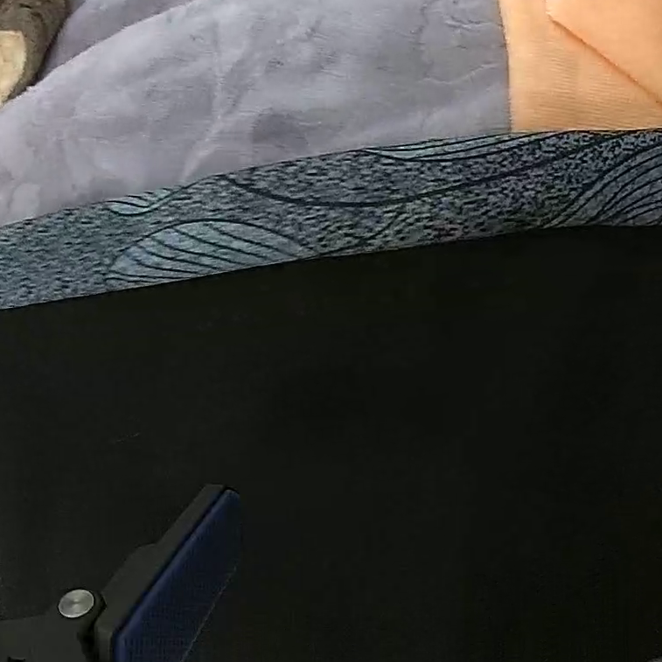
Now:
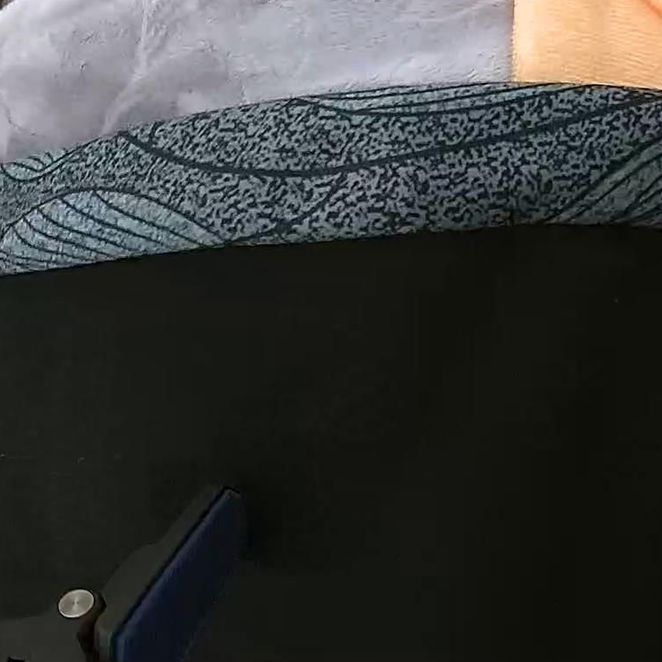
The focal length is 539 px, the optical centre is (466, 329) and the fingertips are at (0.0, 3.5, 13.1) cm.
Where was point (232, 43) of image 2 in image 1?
[294, 103]
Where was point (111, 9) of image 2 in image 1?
[185, 73]
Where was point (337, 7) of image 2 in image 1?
[377, 75]
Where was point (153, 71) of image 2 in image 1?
[228, 125]
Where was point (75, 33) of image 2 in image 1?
[153, 92]
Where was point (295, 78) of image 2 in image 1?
[347, 129]
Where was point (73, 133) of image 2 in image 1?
[157, 174]
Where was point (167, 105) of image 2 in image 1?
[244, 152]
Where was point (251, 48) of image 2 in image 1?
[311, 107]
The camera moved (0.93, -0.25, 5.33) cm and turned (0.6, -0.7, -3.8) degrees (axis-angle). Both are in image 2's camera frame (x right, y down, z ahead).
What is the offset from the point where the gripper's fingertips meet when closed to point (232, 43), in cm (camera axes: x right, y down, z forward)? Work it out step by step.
Match in image 1: (294, 103)
Lens distortion: too large to triangulate
Depth ≈ 14.0 cm
Right of the camera ≈ -7.3 cm
Down from the camera ≈ -9.0 cm
From the fingertips = (right, down, depth) - fingertips = (-7.3, -9.0, 14.0) - (0.0, 3.5, 13.1) = (-7.3, -12.5, 0.9) cm
Between the fingers? no
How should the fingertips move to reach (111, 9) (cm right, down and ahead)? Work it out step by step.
Match in image 1: (185, 73)
Lens distortion: too large to triangulate
Depth ≈ 14.1 cm
Right of the camera ≈ -13.2 cm
Down from the camera ≈ -11.9 cm
From the fingertips = (right, down, depth) - fingertips = (-13.2, -11.9, 14.1) - (0.0, 3.5, 13.1) = (-13.2, -15.4, 1.0) cm
Between the fingers? no
